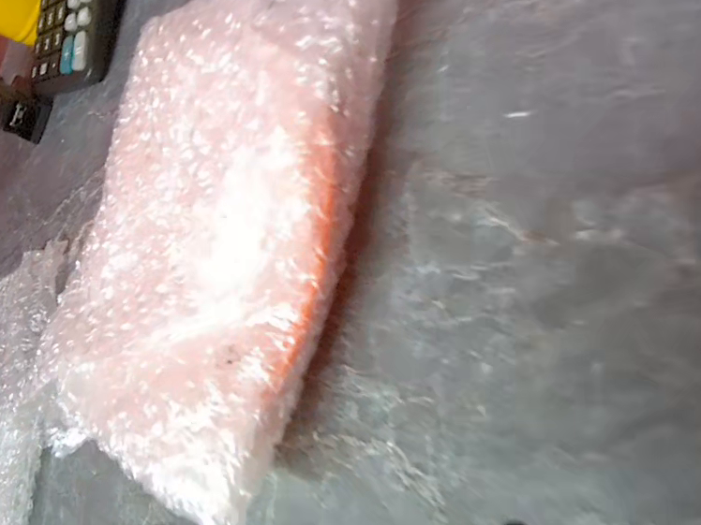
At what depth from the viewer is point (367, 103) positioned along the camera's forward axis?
0.187 meters

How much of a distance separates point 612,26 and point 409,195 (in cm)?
6.9

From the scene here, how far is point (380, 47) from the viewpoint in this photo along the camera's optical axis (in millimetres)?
187

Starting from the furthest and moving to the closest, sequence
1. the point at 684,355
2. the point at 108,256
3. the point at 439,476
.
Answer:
the point at 108,256 > the point at 439,476 > the point at 684,355

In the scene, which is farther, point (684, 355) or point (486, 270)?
point (486, 270)

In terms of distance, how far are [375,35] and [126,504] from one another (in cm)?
20.6

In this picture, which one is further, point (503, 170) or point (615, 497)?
point (503, 170)

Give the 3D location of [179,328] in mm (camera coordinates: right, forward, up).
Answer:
(-54, 197, -18)

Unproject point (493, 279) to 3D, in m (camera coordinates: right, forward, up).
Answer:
(0.036, 0.164, -0.003)

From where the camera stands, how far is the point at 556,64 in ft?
0.534

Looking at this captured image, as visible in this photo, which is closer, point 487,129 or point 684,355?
point 684,355

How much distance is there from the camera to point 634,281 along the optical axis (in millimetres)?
140

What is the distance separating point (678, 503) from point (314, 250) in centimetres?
10.0

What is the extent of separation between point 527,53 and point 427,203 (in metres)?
0.047

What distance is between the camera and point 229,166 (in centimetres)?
19.1

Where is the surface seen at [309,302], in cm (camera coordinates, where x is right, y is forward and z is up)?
(-1.2, 17.9, -1.0)

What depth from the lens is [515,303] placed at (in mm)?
159

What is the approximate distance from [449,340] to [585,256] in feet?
0.135

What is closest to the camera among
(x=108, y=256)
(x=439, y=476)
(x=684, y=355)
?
(x=684, y=355)

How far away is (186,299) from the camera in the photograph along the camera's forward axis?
19.9cm

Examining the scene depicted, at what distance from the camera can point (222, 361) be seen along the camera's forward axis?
183 mm

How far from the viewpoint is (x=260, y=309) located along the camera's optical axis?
0.594 ft

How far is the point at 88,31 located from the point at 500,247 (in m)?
0.323
